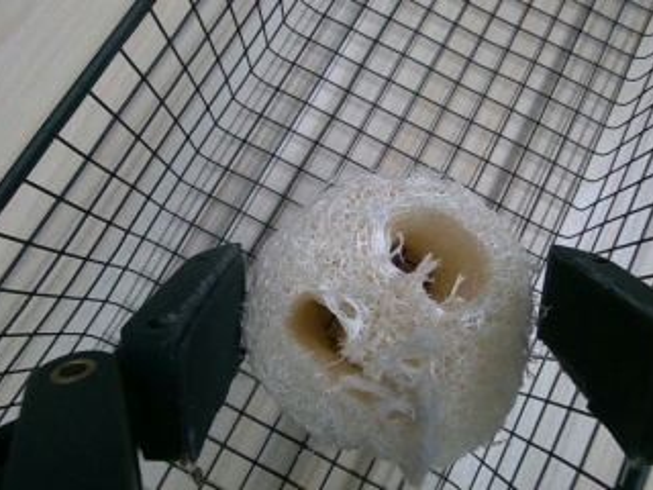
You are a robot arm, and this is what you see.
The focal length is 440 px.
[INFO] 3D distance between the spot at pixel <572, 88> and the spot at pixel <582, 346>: 149mm.
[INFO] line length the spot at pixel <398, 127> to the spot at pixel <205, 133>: 80mm.
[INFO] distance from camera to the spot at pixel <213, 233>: 175mm.
